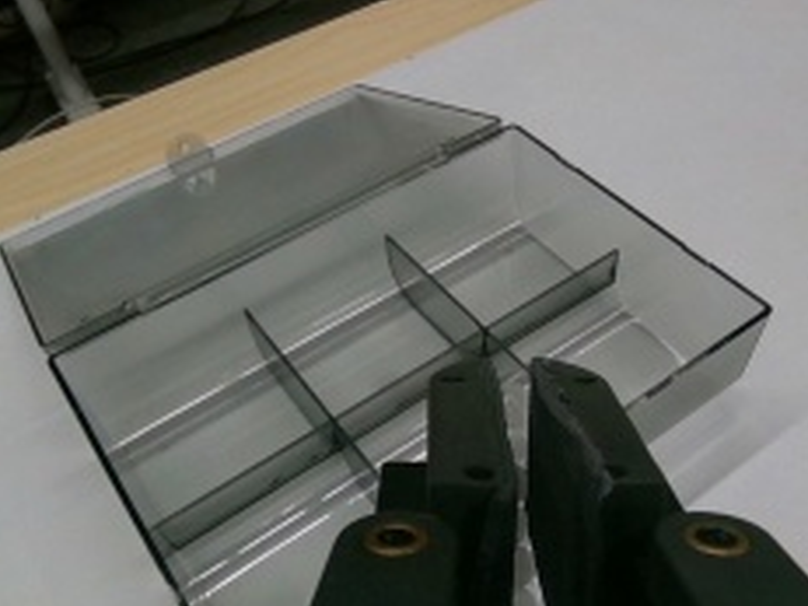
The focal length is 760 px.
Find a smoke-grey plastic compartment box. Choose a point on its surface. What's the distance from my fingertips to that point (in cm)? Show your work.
Where the fingertips would meet: at (523, 467), depth ~ 11.4 cm
Smoke-grey plastic compartment box: at (372, 243), depth ~ 28.5 cm
Forward = object depth - fingertip depth = 28.5 - 11.4 = 17.1 cm
Right of the fingertips ~ -4.2 cm
Down from the fingertips ~ -7.3 cm
Total distance = sqrt(forward**2 + right**2 + down**2) = sqrt(17.1**2 + (-4.2)**2 + (-7.3)**2) = 19.1 cm
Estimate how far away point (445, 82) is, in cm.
38.0
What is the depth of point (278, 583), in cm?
22.5
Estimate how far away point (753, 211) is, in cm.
31.3
